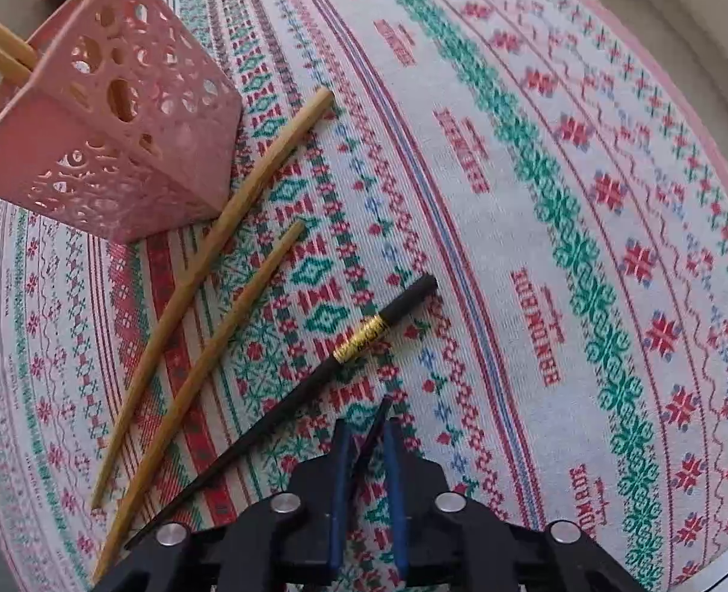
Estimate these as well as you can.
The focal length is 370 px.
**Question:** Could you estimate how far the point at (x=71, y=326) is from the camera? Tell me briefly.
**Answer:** The point at (x=71, y=326) sits about 6.2 in away.

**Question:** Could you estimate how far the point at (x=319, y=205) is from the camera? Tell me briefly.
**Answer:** The point at (x=319, y=205) sits about 5.4 in away.

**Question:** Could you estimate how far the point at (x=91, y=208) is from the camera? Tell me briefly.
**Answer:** The point at (x=91, y=208) sits about 4.5 in away.

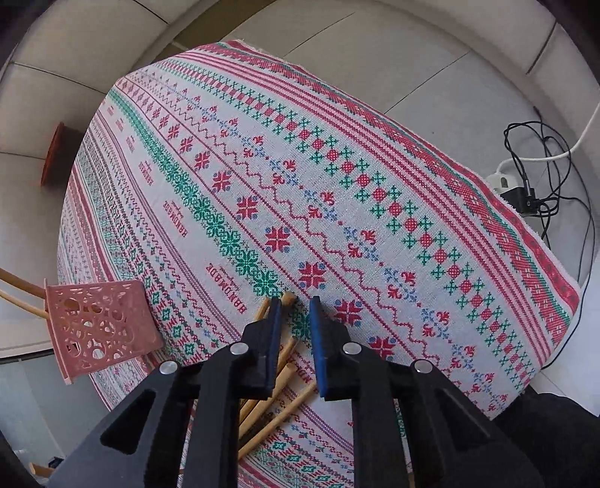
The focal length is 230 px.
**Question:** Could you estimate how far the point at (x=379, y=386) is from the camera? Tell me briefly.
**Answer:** The point at (x=379, y=386) sits about 2.3 in away.

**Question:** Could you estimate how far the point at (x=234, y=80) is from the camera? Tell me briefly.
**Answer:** The point at (x=234, y=80) sits about 5.7 in away.

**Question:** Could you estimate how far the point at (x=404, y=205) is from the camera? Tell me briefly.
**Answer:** The point at (x=404, y=205) sits about 4.2 in away.

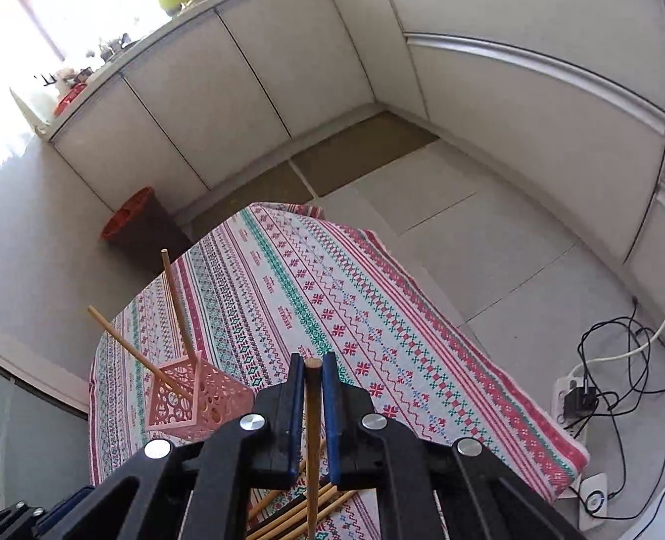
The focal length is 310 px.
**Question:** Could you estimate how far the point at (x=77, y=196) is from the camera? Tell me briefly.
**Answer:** The point at (x=77, y=196) sits about 32.5 in away.

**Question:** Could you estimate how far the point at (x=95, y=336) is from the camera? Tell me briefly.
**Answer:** The point at (x=95, y=336) sits about 26.2 in away.

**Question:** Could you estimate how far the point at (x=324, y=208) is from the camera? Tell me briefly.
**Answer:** The point at (x=324, y=208) sits about 37.1 in away.

